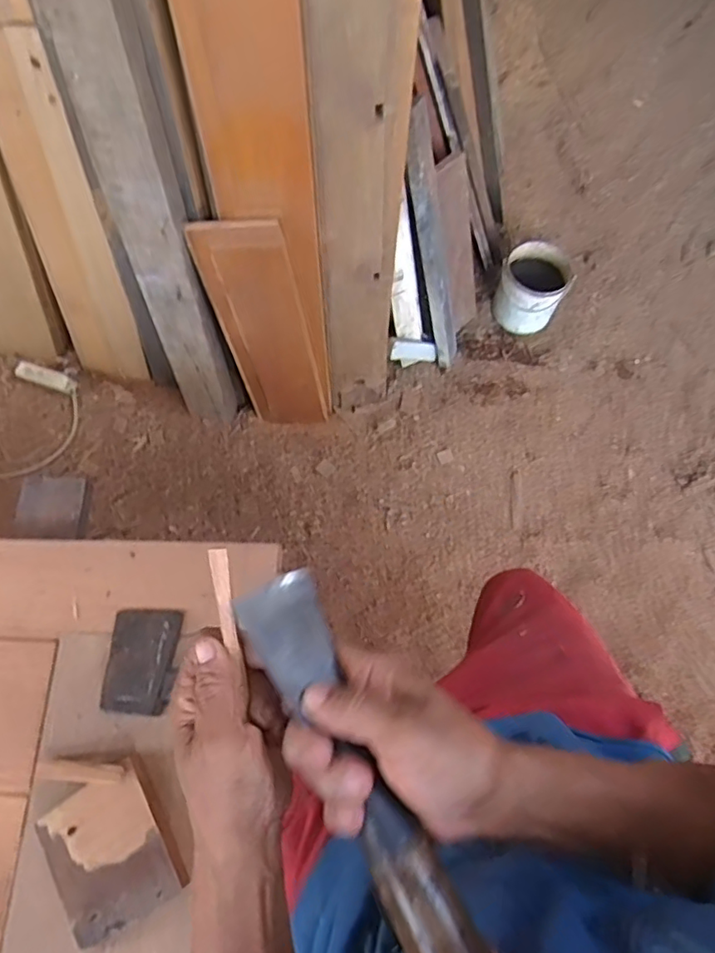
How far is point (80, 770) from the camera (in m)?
0.592
